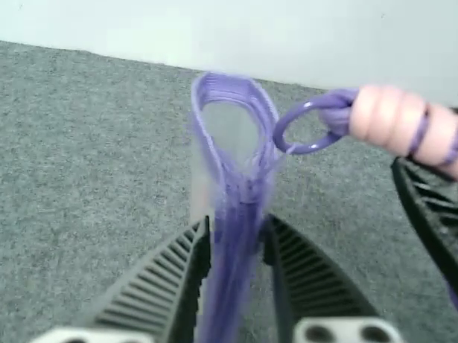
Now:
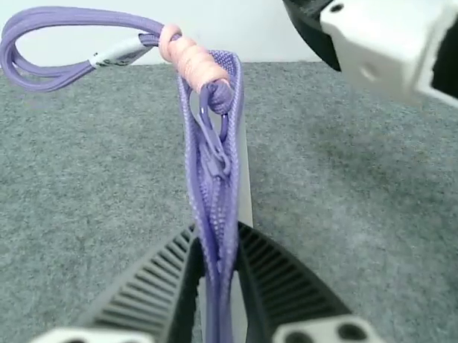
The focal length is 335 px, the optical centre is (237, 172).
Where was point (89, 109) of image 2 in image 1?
[81, 98]
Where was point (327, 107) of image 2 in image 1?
[313, 134]
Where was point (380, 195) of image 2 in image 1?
[350, 227]
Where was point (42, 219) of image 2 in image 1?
[18, 205]
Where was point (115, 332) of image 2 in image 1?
on the gripper
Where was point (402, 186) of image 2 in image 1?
[371, 221]
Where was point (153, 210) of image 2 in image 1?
[131, 212]
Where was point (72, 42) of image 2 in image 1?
[73, 27]
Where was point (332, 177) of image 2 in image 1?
[308, 203]
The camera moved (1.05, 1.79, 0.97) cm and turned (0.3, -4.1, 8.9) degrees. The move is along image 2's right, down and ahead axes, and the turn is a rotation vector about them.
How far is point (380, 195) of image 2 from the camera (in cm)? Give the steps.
In image 1: (350, 227)
Lens distortion: small
Corrected for the turn = (350, 227) rotated by (-0.3, 4.1, -8.9) degrees = (385, 210)
Shift in y = 210 - 195 = 15 px
Pixels from centre = 210 - 172 = 38 px
Depth = (focal length * move down - pixels from centre * move ahead) / shift = (335 * 1.79 - 38 * 0.97) / 15 = (599.65 - 36.86) / 15 = 562.79 / 15 = 37.5 cm
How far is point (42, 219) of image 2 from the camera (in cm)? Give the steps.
In image 1: (18, 205)
Lens distortion: small
Corrected for the turn = (18, 205) rotated by (-0.3, 4.1, -8.9) degrees = (58, 236)
Shift in y = 236 - 219 = 17 px
Pixels from centre = 236 - 172 = 64 px
Depth = (focal length * move down - pixels from centre * move ahead) / shift = (335 * 1.79 - 64 * 0.97) / 17 = (599.65 - 62.08) / 17 = 537.57 / 17 = 31.6 cm
